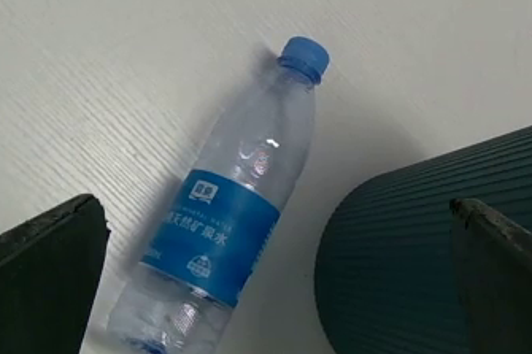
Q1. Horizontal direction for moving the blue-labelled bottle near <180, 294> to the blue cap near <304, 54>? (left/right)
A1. right

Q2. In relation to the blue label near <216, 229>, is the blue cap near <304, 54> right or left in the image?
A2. right

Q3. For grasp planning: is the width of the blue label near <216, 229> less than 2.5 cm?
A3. no

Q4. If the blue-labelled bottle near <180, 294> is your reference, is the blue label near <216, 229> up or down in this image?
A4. up

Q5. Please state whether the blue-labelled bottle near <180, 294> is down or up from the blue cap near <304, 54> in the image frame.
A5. down

